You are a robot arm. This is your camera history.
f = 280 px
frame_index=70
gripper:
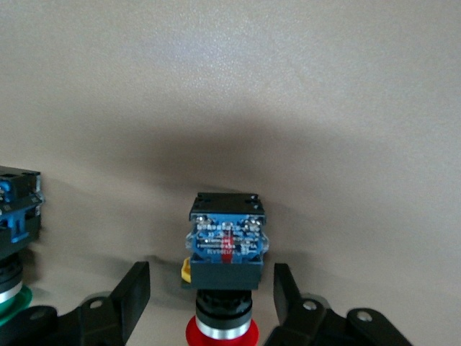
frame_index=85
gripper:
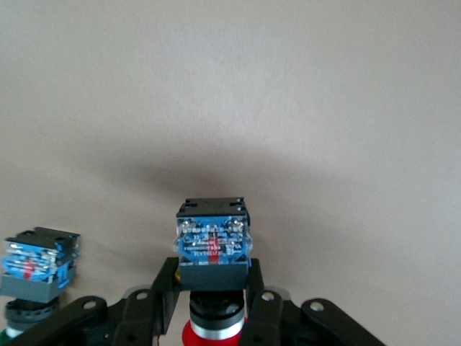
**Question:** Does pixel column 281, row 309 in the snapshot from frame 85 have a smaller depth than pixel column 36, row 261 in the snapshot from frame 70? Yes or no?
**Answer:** Yes

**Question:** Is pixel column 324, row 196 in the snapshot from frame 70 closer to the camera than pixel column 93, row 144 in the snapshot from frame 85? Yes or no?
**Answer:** Yes

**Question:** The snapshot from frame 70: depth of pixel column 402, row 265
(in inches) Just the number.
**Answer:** 6

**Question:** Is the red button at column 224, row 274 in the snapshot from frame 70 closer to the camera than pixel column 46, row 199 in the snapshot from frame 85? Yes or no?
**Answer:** Yes

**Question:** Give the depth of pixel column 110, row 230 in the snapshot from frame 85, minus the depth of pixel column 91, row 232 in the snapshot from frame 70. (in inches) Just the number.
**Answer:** 2

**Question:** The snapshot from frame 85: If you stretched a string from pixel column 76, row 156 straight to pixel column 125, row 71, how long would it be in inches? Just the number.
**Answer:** 3

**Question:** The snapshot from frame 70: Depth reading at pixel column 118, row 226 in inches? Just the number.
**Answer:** 6

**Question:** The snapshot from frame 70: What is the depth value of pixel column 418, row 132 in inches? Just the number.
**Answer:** 5

